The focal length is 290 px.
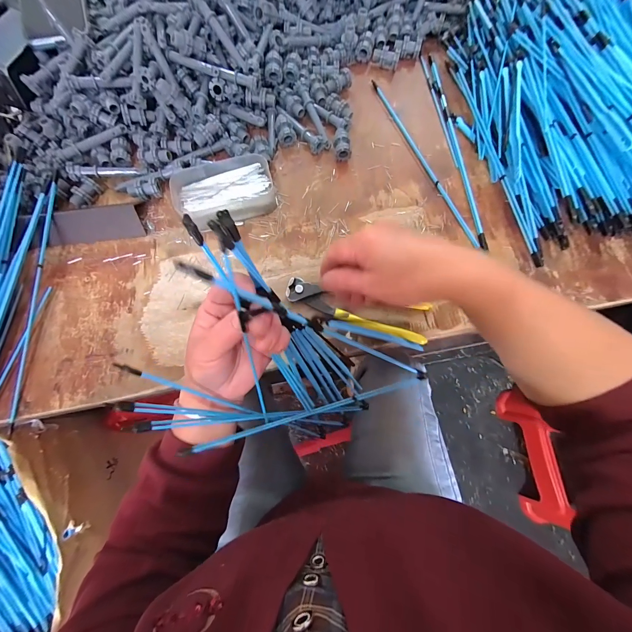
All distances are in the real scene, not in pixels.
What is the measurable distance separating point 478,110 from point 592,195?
17.7 centimetres

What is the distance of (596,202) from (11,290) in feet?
2.209

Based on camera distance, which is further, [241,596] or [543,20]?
[543,20]

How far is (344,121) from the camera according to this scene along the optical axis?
386mm

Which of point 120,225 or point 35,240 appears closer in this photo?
point 35,240

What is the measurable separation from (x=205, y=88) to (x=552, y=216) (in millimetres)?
468

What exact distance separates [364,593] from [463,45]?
634 millimetres

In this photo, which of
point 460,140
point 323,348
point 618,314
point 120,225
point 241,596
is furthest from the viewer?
point 618,314

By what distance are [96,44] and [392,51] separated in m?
0.398

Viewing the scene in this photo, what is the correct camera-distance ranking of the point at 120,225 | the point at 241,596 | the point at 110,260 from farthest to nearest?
the point at 120,225 → the point at 110,260 → the point at 241,596

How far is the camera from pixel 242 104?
392 mm

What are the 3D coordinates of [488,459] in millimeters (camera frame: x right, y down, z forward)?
(605, 502, 1014)

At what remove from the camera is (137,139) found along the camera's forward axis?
38.4 cm

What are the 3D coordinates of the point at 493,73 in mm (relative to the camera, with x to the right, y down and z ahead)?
(229, -312, 372)

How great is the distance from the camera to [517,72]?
0.352 meters

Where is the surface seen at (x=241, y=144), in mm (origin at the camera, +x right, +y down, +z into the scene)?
(-97, -226, 380)

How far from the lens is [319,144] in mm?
385

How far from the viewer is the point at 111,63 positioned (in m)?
0.358

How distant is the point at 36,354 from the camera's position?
1.096 feet

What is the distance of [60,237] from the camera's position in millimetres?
365

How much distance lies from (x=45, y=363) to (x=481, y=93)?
63.4 cm

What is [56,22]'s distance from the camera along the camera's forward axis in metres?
0.346
